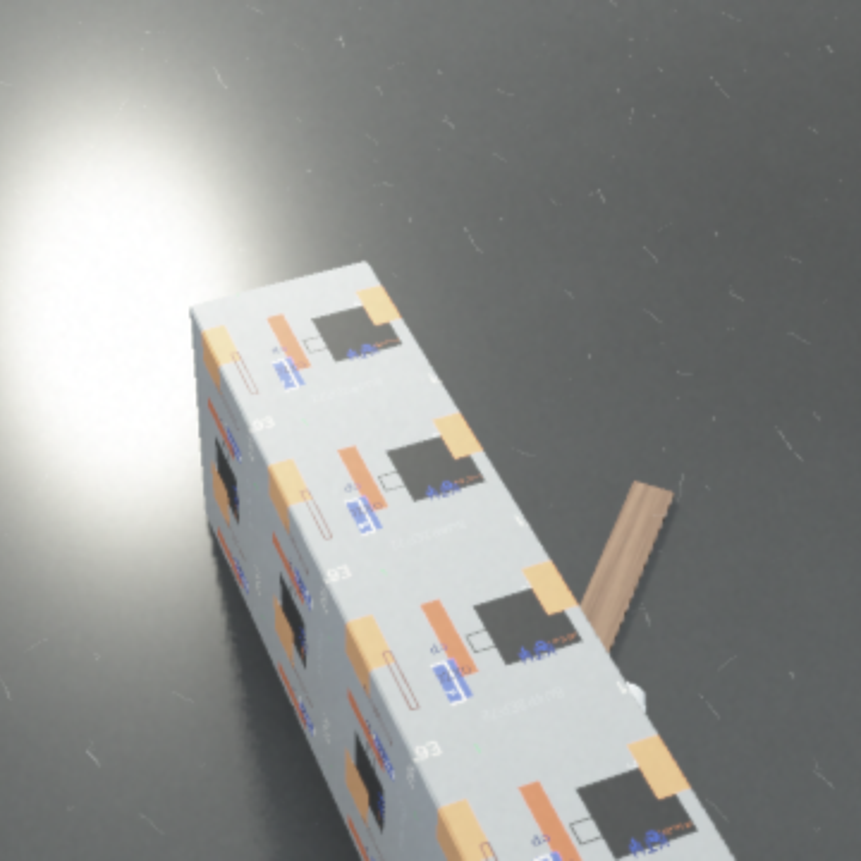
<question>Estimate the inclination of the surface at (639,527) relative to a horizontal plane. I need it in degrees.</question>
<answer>0°</answer>
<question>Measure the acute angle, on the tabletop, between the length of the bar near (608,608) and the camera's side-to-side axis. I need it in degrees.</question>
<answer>69°</answer>
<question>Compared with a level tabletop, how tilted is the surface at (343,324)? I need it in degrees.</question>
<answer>0°</answer>
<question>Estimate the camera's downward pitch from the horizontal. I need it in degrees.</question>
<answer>45°</answer>
